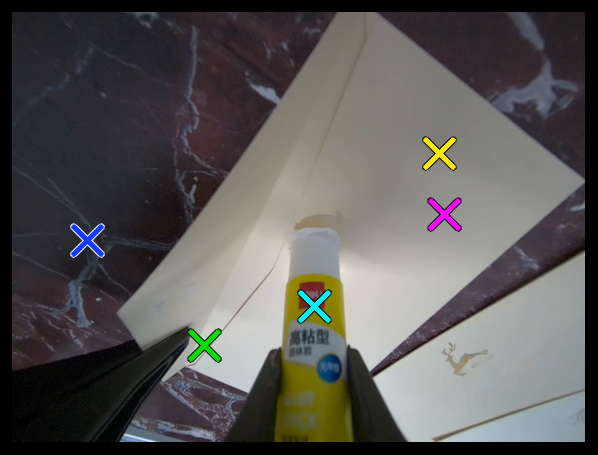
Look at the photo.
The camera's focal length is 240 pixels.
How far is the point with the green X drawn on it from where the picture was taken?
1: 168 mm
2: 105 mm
1: 168 mm
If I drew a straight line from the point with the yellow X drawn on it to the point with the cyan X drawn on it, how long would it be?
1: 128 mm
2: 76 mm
2: 76 mm
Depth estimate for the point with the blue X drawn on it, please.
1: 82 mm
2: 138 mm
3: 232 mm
2: 138 mm
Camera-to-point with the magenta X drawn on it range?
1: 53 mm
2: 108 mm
2: 108 mm
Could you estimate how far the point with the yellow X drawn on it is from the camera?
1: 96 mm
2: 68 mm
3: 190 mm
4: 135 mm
1: 96 mm
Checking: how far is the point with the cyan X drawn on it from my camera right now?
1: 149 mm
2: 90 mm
2: 90 mm
